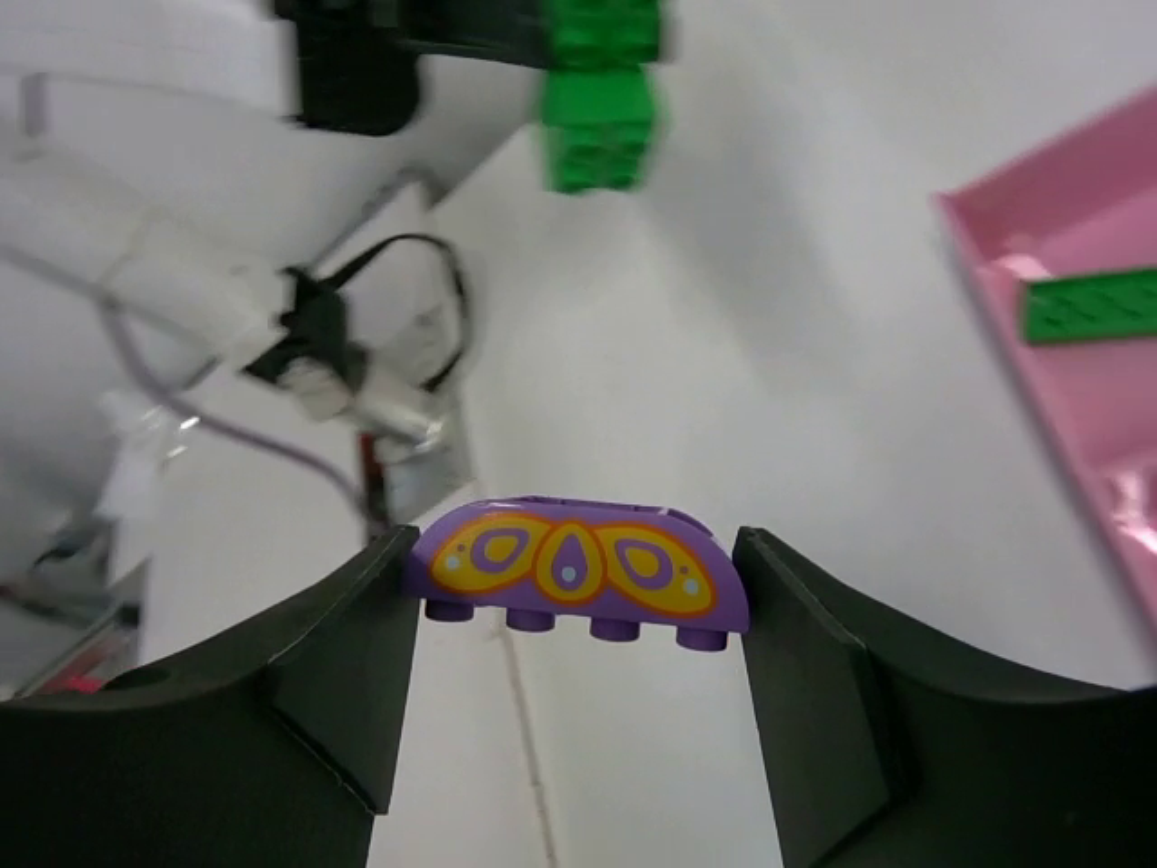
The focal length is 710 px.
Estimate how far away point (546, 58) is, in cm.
19.8
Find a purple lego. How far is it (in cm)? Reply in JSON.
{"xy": [620, 565], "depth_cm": 12.5}
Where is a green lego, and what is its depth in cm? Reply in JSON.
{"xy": [1091, 306], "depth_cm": 33.0}
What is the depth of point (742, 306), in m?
0.464
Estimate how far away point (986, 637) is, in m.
0.318
